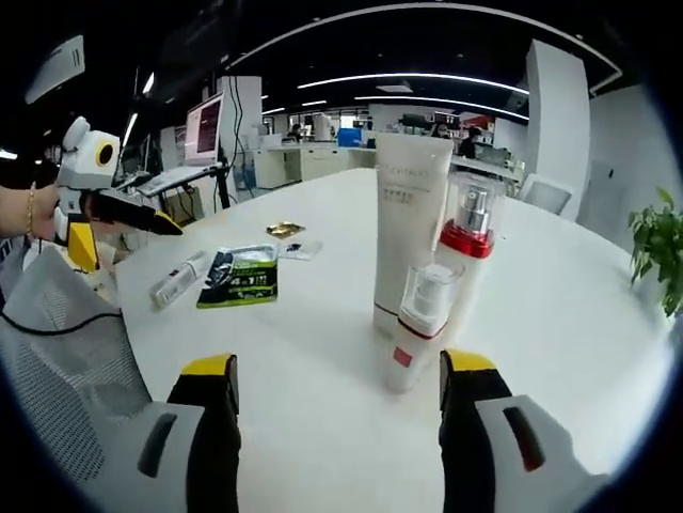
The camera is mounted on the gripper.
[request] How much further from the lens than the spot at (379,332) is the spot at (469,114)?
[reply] approx. 170.6in
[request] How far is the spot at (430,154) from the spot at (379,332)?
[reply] approx. 7.0in
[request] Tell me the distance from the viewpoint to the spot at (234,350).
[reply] approx. 8.1in
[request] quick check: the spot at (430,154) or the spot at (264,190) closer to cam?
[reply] the spot at (430,154)
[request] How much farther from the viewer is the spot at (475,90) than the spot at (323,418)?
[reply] approx. 138.6in
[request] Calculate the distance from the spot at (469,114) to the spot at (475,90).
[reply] approx. 37.0in
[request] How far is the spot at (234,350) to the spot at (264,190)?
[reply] approx. 147.7in
